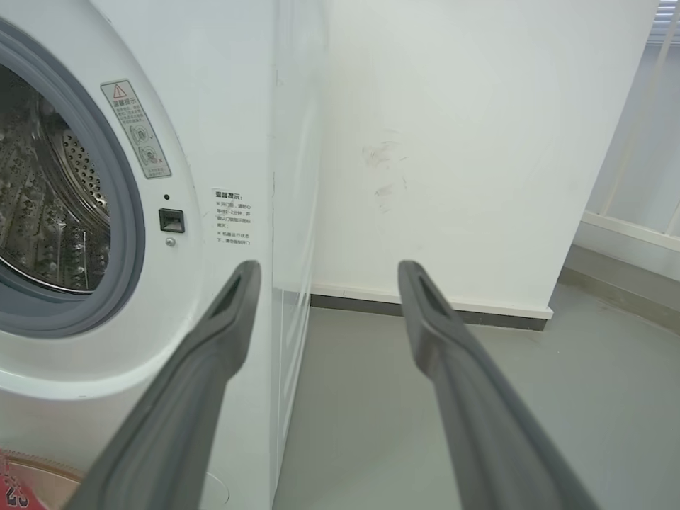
how far the point at column 607, row 466 from the point at column 47, row 124
[cm] approximately 129.9 centimetres
Report the depth value at the point at column 47, row 124. [cm] approximately 66.7 centimetres
For the point at column 607, row 466 and the point at column 186, row 64, which is farther from the camera? the point at column 607, row 466
what depth is the point at column 632, row 299 at
[cm] approximately 125.2 centimetres
The point at column 374, row 71 is how far from the camera? [cm] approximately 80.9 centimetres
